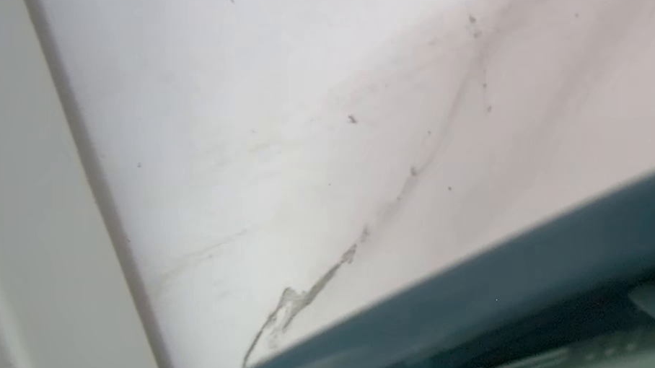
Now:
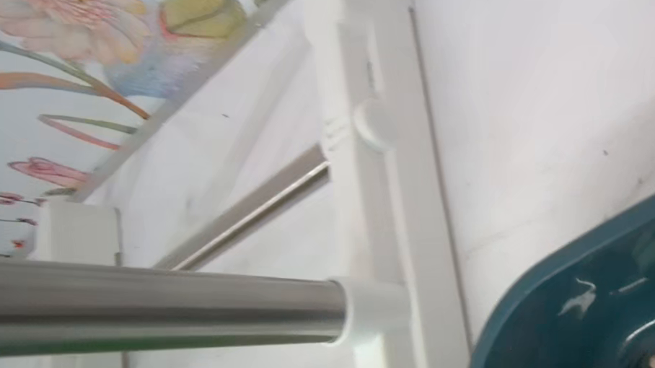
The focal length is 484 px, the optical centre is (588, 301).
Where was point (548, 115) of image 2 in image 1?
[252, 47]
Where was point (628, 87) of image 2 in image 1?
[379, 3]
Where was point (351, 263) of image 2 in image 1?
out of view
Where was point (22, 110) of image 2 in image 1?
out of view
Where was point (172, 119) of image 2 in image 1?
out of view
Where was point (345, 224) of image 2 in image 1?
out of view
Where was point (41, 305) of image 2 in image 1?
out of view
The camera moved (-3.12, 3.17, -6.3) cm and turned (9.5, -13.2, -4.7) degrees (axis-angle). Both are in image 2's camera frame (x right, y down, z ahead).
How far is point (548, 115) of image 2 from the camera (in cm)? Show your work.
In image 1: (252, 47)
Lens distortion: small, but non-square pixels can throw off triangulation
Depth ≈ 20.5 cm
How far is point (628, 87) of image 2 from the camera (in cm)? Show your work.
In image 1: (379, 3)
Lens distortion: small, but non-square pixels can throw off triangulation
Depth ≈ 18.9 cm
